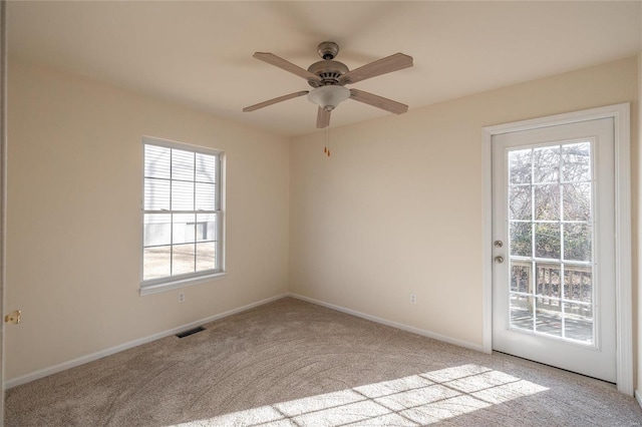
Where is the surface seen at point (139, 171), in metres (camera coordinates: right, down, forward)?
(-1.91, -0.44, 3.12)

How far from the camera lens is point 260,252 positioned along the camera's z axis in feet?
14.4

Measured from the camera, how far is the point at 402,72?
255 cm

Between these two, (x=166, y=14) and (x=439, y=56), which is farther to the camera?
(x=439, y=56)

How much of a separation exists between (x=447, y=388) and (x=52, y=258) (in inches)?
138

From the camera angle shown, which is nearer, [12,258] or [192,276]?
[12,258]

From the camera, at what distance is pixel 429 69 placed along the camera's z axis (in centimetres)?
251

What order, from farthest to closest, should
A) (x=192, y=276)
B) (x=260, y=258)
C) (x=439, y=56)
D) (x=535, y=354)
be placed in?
1. (x=260, y=258)
2. (x=192, y=276)
3. (x=535, y=354)
4. (x=439, y=56)

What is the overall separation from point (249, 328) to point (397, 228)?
2.15m

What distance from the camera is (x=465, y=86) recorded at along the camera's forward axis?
9.34ft

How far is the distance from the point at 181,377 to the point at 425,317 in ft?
8.33

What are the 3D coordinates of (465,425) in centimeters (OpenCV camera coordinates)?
(96, 141, 197)

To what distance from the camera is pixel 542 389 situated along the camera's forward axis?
234 cm

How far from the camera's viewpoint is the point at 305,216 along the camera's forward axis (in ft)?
15.2

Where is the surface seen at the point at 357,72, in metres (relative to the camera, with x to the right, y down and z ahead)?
(0.24, -0.91, 1.92)

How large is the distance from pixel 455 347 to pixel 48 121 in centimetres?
436

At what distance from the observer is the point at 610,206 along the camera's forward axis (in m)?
2.40

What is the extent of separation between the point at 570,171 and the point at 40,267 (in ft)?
15.2

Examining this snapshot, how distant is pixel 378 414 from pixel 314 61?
2683 millimetres

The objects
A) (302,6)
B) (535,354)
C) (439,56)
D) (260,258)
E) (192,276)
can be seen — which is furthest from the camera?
(260,258)

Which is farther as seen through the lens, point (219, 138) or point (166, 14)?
point (219, 138)

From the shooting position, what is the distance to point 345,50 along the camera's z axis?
2.21 meters

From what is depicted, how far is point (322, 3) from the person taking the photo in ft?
5.67
